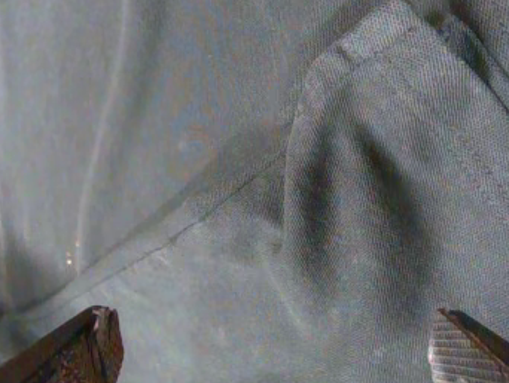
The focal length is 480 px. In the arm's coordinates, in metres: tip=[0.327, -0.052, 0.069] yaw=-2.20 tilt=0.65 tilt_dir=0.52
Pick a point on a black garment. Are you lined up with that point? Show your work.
Black garment: pixel (274, 197)
Going straight down, the gripper lands at: (414, 224)
Error right in the image: about -0.057 m
Error up in the image: about -0.001 m
Image right, in the arm's axes = (cos(yaw), sin(yaw)) = (cos(-2.20), sin(-2.20)) = (-0.589, -0.808)
Image up, in the arm's axes = (-sin(yaw), cos(yaw)) = (0.808, -0.589)
Move = error right * image right + error up * image up = -0.057 * (-0.589, -0.808) + (-0.001) * (0.808, -0.589) = (0.033, 0.047) m
Goal = tip + move = (0.327, -0.052) + (0.033, 0.047) = (0.360, -0.005) m
Distance to move = sqrt(0.033^2 + 0.047^2) = 0.057 m
Lined up (within 0.02 m)? 0.057 >= 0.02, so no
